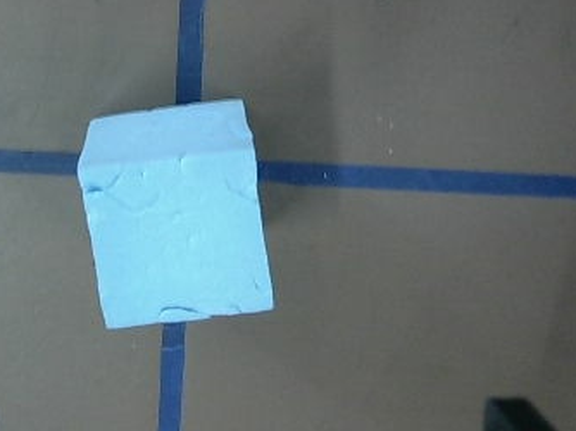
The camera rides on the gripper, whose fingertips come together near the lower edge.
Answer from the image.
Prompt: From where the fingers are now, what move reaches the block located at (166,174)? Give all three directions. Roughly is fine.
Response: 2 cm to the left, 3 cm up and 11 cm forward

